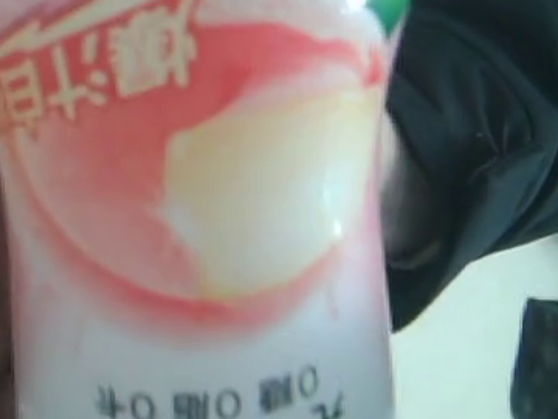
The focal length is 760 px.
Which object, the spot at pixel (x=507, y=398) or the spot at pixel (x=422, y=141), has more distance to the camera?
The spot at pixel (x=507, y=398).

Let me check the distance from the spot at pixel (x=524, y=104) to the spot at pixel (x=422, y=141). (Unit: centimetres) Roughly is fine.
4 centimetres.

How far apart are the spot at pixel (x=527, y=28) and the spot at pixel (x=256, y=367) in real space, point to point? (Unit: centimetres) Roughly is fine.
22 centimetres.

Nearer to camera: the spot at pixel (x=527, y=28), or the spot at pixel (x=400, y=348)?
The spot at pixel (x=527, y=28).

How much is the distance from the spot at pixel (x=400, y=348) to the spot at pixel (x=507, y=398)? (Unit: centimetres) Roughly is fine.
14 centimetres.

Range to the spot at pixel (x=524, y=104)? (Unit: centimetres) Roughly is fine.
26 centimetres.

